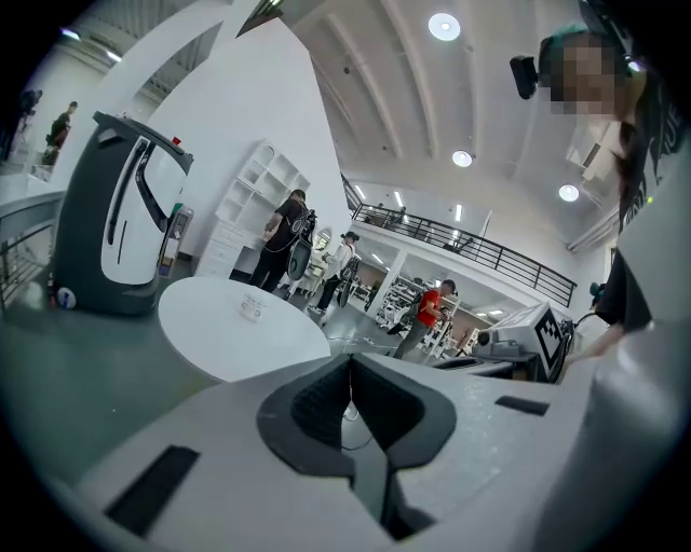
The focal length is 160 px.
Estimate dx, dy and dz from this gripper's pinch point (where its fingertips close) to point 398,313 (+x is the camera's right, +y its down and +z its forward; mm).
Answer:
(1432, 1033, 4249)

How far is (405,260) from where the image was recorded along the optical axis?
5150 mm

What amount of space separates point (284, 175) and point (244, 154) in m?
0.665

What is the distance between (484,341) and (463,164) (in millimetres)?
5322

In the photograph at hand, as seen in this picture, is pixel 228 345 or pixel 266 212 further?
pixel 266 212

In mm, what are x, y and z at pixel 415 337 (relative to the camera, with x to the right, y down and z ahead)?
(995, 936, 2200)

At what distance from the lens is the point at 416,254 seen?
4.673 metres

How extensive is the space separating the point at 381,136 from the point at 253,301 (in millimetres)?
7496

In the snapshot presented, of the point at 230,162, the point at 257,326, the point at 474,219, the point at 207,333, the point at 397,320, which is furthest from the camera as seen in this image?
the point at 474,219

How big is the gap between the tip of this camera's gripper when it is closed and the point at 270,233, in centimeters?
207.0

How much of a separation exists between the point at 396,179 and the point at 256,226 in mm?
6503

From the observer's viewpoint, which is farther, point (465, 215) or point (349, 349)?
point (465, 215)

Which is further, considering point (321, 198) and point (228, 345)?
point (321, 198)

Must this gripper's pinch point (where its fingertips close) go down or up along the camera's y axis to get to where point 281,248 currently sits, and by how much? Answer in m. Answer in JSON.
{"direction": "up", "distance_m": 0.353}

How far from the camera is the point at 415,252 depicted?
4752 millimetres

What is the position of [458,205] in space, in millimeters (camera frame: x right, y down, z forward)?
(4465, -2782, 5537)

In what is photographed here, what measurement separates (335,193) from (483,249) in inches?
183.50

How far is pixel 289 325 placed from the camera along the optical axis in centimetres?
53.0

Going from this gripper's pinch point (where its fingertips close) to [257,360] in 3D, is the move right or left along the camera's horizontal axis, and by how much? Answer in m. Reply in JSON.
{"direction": "left", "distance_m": 0.195}

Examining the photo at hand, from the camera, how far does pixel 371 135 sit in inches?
211.26

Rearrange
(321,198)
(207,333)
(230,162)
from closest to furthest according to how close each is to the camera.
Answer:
(207,333)
(230,162)
(321,198)

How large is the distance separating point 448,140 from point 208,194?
677.4cm

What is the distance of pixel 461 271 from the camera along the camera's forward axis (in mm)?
4007

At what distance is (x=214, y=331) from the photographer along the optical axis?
293mm

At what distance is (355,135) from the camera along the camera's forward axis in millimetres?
5669

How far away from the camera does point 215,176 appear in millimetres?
1552

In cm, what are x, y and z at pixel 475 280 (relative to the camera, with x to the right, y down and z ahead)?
(350.1, 17.9, 378.4)
